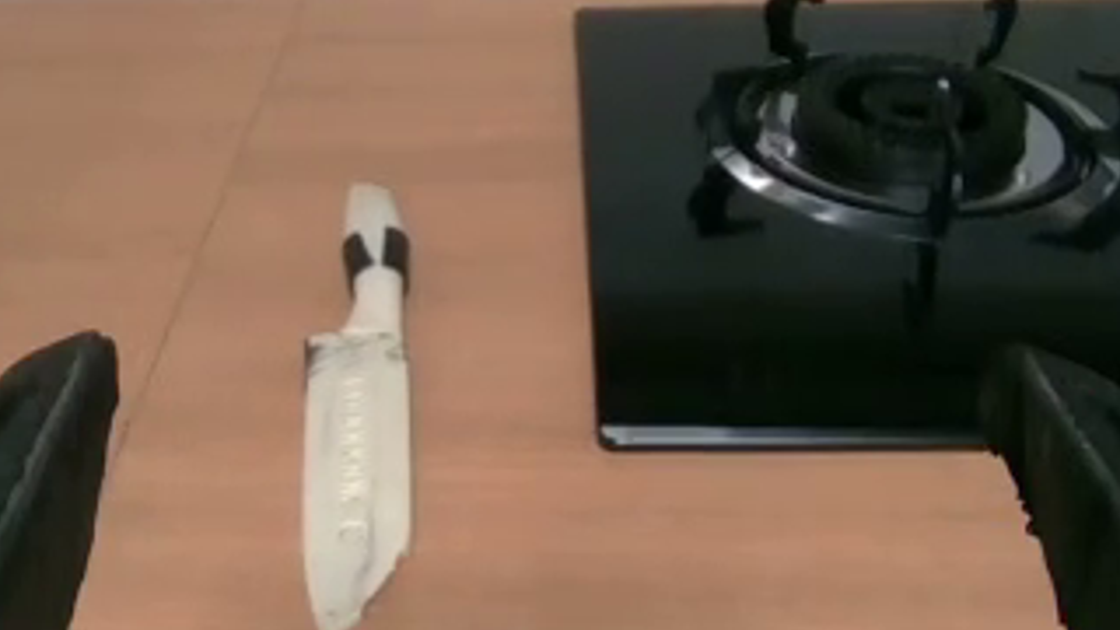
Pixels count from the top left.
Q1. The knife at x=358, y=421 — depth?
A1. About 0.421 m.

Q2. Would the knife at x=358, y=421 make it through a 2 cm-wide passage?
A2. No.

